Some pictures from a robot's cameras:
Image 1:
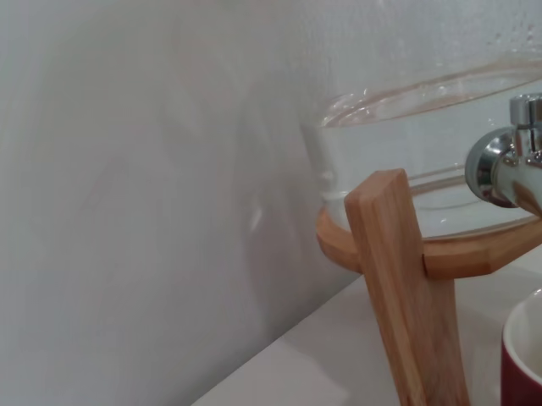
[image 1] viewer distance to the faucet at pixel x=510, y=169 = 7.7 in
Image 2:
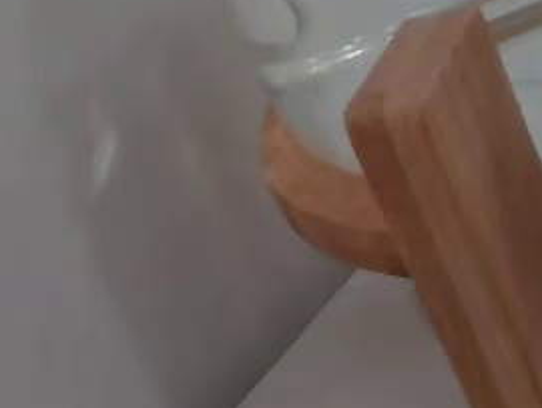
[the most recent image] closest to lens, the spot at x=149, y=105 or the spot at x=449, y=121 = the spot at x=449, y=121
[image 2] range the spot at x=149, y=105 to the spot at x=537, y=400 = 7.4 in
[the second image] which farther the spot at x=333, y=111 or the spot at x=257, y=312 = the spot at x=257, y=312
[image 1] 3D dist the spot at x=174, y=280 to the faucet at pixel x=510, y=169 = 8.6 in
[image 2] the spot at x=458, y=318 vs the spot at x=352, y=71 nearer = the spot at x=458, y=318
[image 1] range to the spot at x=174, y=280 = 13.4 in
